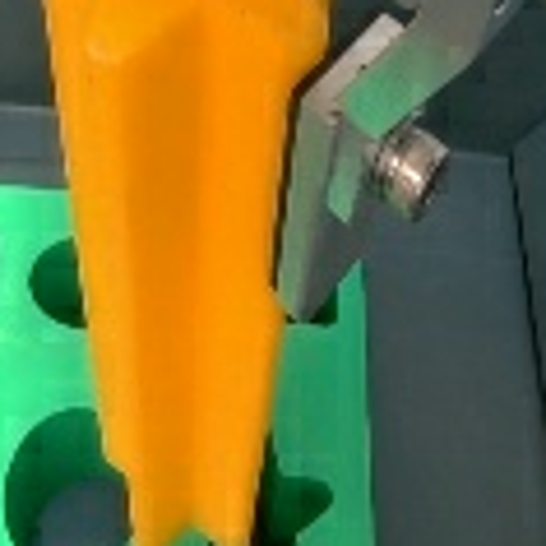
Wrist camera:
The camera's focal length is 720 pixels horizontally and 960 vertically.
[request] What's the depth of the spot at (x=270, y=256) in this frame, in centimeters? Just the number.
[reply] 13.7
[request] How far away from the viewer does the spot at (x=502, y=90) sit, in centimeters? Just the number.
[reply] 40.7
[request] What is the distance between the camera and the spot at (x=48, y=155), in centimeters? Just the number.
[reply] 40.4
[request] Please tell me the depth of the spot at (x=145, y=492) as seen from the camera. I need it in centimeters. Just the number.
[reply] 19.0
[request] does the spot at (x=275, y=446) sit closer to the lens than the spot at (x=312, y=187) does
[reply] No
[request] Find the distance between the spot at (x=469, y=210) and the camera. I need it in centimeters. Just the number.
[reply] 41.2
